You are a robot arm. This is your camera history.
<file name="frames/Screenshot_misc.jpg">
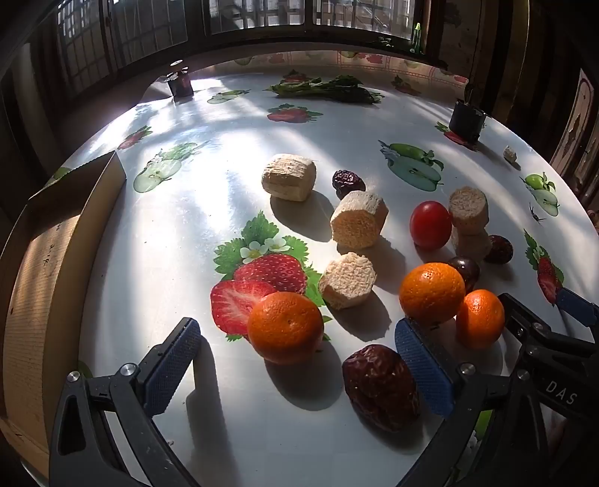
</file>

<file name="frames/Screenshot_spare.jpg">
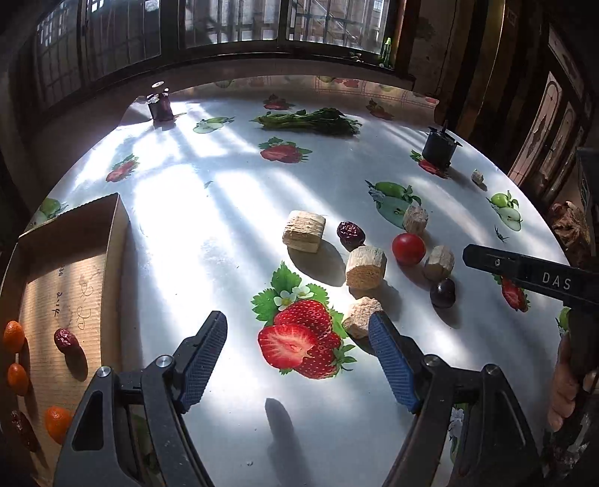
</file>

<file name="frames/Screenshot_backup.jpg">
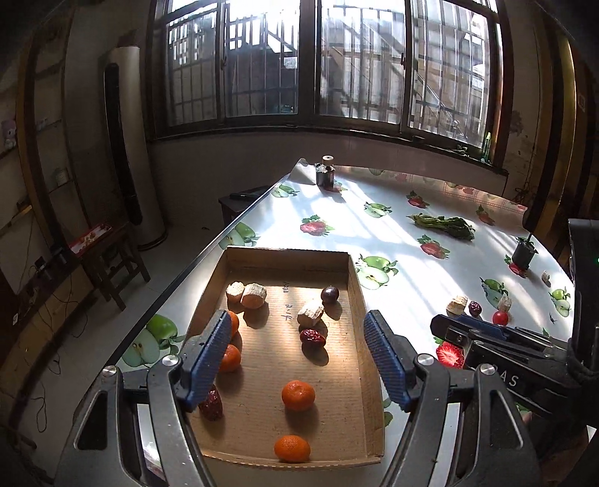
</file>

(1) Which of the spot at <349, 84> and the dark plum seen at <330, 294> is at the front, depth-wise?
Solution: The dark plum seen at <330, 294>.
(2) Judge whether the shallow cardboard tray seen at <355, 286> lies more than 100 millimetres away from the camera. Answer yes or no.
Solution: Yes.
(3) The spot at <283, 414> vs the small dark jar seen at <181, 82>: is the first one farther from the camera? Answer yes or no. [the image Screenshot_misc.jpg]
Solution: No.
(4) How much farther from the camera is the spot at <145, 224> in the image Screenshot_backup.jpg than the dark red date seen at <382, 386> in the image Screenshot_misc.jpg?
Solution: 1495 millimetres.
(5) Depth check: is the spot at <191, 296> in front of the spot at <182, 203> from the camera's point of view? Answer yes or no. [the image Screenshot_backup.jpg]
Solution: Yes.
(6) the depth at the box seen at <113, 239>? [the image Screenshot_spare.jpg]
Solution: 155 millimetres.
